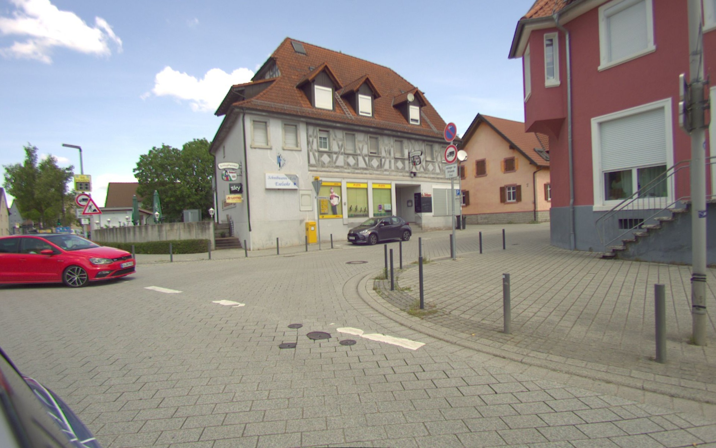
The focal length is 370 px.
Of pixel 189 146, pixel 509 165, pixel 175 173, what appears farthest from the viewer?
pixel 189 146

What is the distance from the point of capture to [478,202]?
121 feet

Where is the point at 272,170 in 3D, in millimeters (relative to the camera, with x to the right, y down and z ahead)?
(-4432, -2846, 20697)

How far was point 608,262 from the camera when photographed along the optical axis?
963 cm

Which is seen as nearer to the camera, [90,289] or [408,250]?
[90,289]

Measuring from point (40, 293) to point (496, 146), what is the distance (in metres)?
35.1

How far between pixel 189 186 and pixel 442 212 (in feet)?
143

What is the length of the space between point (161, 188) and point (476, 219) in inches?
1842

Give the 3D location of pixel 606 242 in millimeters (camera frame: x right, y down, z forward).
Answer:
(7724, 585, 11324)

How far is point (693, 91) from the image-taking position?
3784mm

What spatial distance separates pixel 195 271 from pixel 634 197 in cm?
1353

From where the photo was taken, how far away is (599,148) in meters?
11.5

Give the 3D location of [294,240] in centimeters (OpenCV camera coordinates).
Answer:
(-333, 99, 2134)

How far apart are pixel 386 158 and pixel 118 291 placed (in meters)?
19.9

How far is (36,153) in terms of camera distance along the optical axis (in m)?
23.9

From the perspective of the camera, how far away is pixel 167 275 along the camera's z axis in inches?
446

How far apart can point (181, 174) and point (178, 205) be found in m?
4.78

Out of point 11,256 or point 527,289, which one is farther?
point 11,256

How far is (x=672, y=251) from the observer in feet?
29.4

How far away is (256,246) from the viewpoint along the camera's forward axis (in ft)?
65.7

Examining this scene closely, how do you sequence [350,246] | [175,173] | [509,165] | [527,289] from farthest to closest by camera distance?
[175,173]
[509,165]
[350,246]
[527,289]

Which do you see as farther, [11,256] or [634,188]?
[634,188]

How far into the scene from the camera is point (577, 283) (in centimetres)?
736
